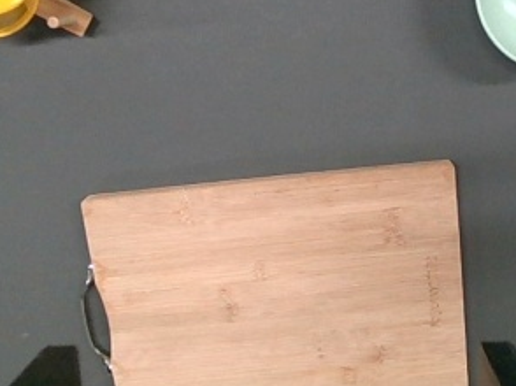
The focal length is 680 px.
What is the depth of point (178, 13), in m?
0.581
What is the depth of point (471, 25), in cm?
58.4
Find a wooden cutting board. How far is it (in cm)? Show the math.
Pixel: (281, 299)
Endpoints: (107, 317), (460, 282)
Apparent size = √((460 − 107)² + (317 − 282)²) = 355 px
Physical size ≈ 32.4 cm
Distance = focal length × physical size / apparent size = 680 × 32.4 / 355 = 62.1 cm
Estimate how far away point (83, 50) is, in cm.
58.6
